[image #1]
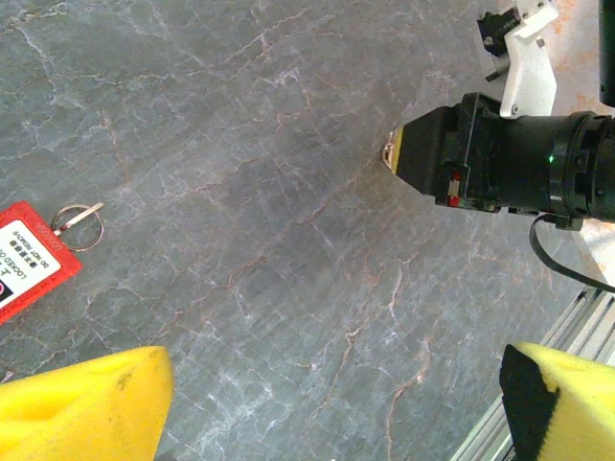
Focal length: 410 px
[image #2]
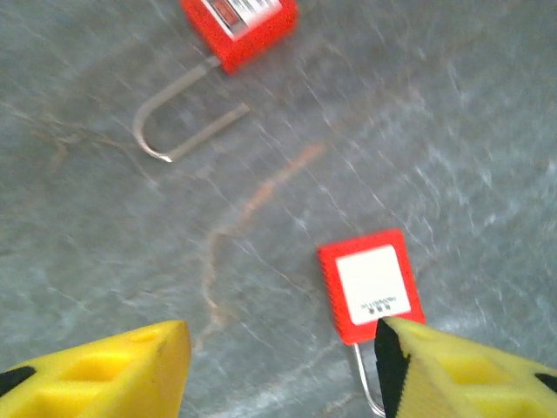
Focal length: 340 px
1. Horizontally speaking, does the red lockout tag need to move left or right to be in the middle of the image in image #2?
left
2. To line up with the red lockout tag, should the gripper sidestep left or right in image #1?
left
